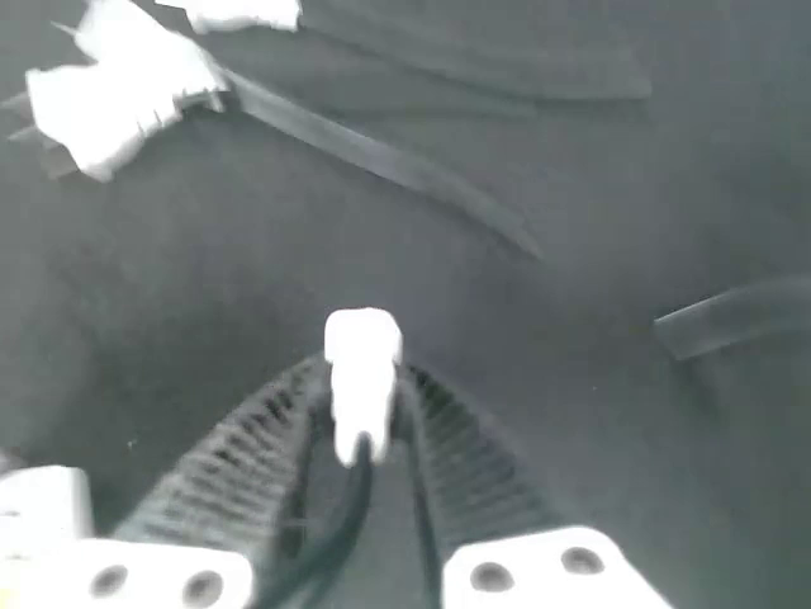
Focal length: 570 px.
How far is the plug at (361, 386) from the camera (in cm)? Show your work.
Real span: about 1.4 cm
Edge pixels: (330, 386), (395, 386)
Apparent span = 395 - 330 = 65 px
Depth = focal length * real span / apparent span = 570 * 1.4 / 65 = 12.3 cm
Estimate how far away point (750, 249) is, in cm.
20.1
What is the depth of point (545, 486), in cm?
9.0
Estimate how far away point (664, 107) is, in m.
0.205
